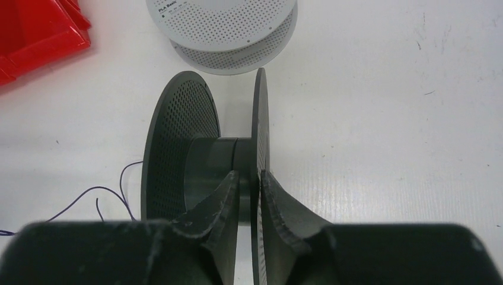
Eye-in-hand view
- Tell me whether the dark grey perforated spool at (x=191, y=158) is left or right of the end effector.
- left
